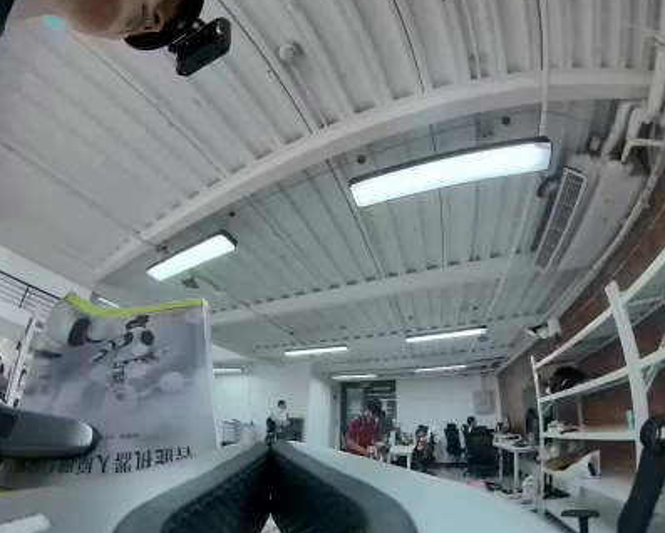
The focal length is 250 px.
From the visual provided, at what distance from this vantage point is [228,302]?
3615mm

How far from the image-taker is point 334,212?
223.2 cm

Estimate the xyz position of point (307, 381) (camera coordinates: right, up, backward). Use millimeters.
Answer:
(-445, -2312, -4783)

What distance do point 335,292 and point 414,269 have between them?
981 millimetres

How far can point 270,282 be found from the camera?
3.150m

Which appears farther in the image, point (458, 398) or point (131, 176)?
point (458, 398)

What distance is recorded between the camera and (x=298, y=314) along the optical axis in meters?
3.937

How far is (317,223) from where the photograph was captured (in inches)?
92.11

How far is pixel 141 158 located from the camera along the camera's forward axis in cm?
154.2

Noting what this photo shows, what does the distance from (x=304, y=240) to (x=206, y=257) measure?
0.953m

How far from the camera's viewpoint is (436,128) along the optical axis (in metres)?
1.606

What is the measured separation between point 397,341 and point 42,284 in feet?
19.317

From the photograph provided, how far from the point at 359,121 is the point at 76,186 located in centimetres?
234.2

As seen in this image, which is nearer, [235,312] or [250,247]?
[250,247]

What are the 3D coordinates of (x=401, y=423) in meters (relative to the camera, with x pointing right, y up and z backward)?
(1.761, -3.525, -5.264)

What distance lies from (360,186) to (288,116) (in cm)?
63.1

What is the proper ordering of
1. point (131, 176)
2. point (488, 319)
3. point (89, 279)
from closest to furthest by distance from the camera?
point (131, 176) → point (89, 279) → point (488, 319)

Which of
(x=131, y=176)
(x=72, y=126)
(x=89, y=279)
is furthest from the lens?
(x=89, y=279)

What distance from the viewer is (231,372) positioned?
501.7cm

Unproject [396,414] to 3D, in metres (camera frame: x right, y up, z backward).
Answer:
(1.608, -3.305, -5.275)

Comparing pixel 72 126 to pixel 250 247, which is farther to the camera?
pixel 250 247

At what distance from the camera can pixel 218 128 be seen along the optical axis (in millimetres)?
1513

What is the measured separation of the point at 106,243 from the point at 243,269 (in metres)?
1.654
